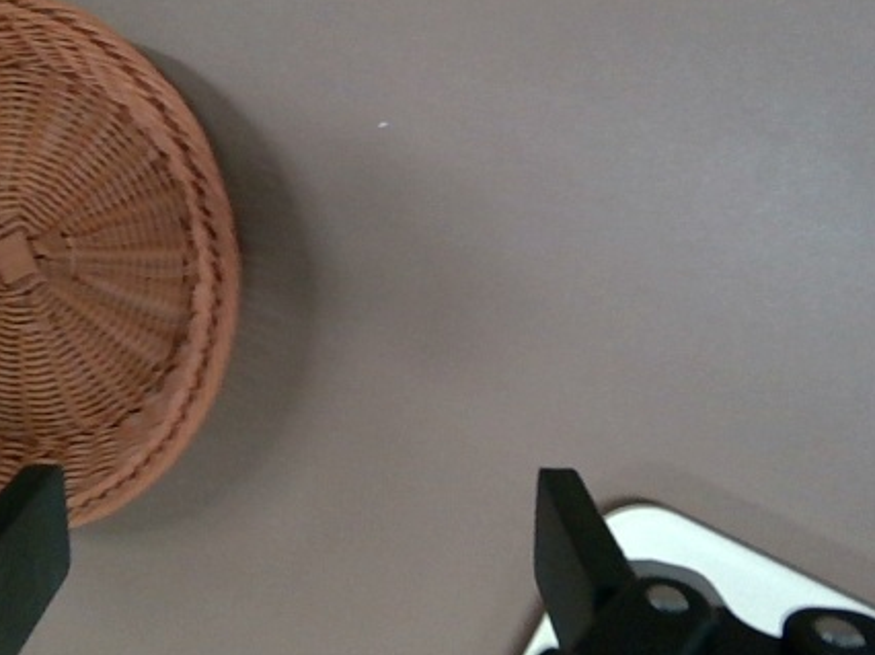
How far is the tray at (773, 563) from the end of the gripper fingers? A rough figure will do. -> 351 millimetres
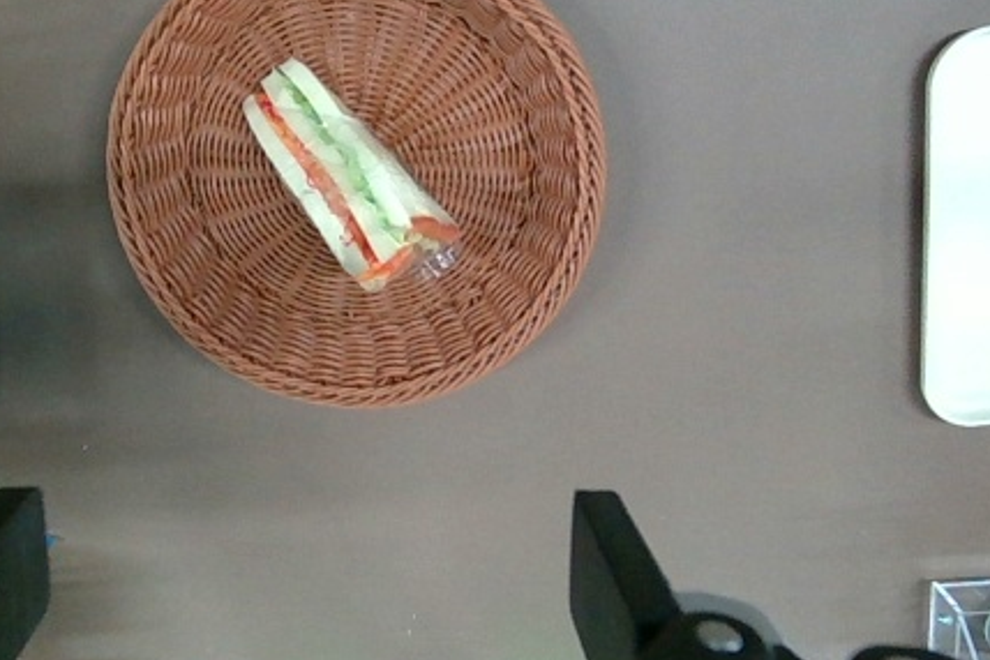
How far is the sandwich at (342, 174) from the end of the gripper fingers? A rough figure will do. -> 328 millimetres
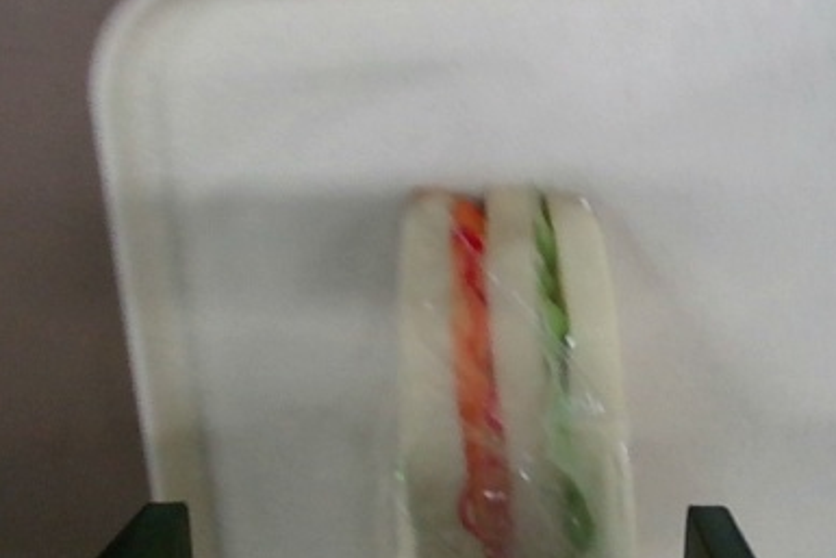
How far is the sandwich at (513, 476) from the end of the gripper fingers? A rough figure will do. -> 16 millimetres
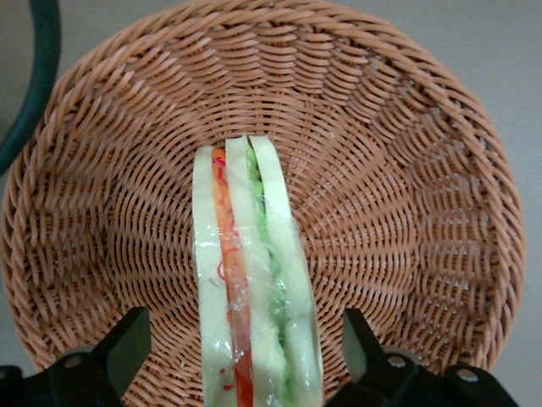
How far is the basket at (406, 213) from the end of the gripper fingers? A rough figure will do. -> 124 millimetres
